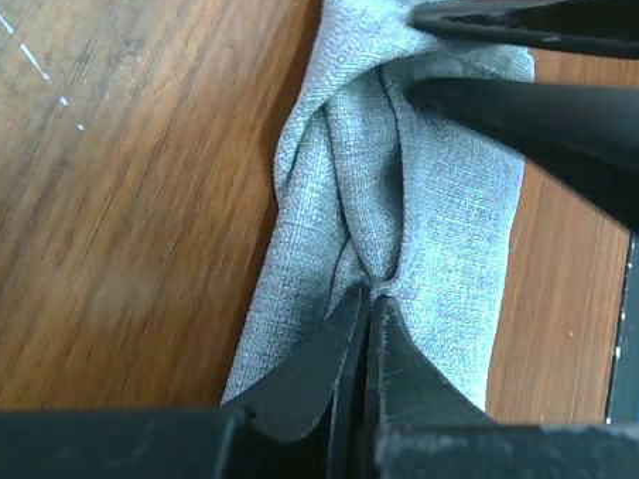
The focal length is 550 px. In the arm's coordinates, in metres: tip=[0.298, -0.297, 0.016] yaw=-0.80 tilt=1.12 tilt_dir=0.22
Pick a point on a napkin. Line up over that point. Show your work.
Napkin: at (448, 195)
Where the gripper would land: (370, 304)
Gap right in the picture ≈ 0.024 m
Gap up in the picture ≈ 0.031 m
Picture right, in the arm's axes = (cos(yaw), sin(yaw)) = (cos(-0.80), sin(-0.80)) = (0.697, -0.717)
Picture up, in the arm's axes = (-sin(yaw), cos(yaw)) = (0.717, 0.697)
Move = gap right × picture right + gap up × picture up = 0.024 × (0.697, -0.717) + 0.031 × (0.717, 0.697) = (0.039, 0.004) m
New position = tip + move = (0.298, -0.297) + (0.039, 0.004) = (0.337, -0.293) m
Distance to move = √(0.039² + 0.004²) = 0.039 m
Lined up before the move (within 0.02 m)? 0.039 ≥ 0.02, so no
